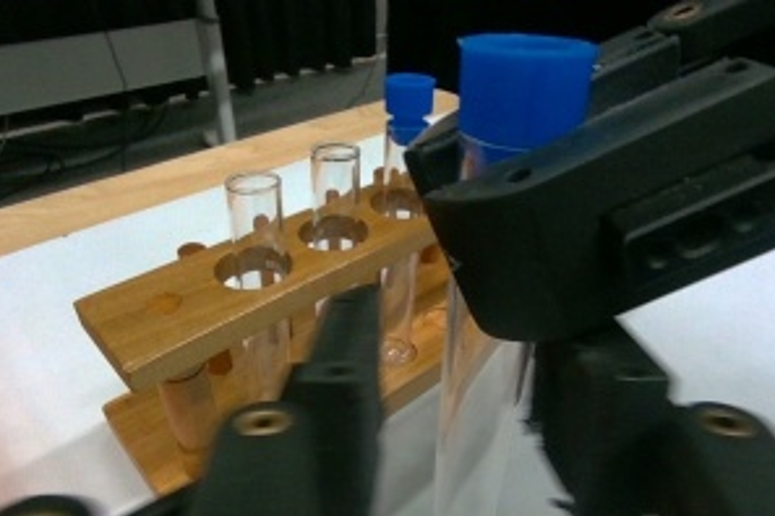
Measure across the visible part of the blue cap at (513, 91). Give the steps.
Real size ≈ 1.6 cm
Edge pixels: (460, 91), (588, 91)
Size in pixels = 588 − 460 = 128 px
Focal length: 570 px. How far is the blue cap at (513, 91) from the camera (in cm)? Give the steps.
Depth = focal length × real size / size in pixels = 570 × 1.6 / 128 = 7.1 cm
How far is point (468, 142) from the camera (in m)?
0.08
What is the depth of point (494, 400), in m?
0.11
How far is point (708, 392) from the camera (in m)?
0.25
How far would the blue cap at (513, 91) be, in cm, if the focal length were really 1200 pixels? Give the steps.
Depth = focal length × real size / size in pixels = 1200 × 1.6 / 128 = 15.0 cm
